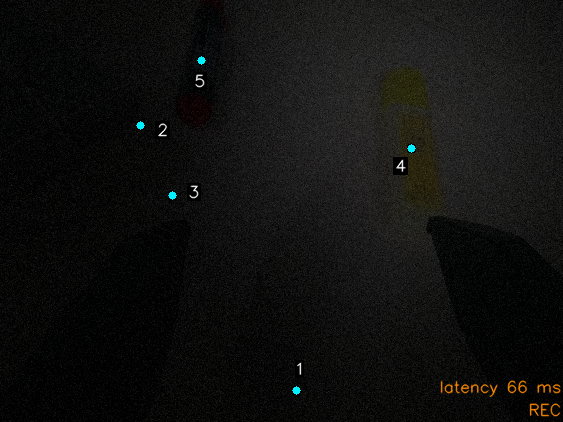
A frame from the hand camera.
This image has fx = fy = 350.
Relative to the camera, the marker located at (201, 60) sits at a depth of 18.3 cm.
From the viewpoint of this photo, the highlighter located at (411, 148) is 18.1 cm away.
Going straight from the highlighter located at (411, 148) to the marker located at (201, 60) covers 12.0 cm.
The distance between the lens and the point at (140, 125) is 18.0 cm.
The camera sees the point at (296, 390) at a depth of 11.9 cm.
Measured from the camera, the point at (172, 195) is 15.7 cm away.
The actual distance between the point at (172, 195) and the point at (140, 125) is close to 5.0 cm.
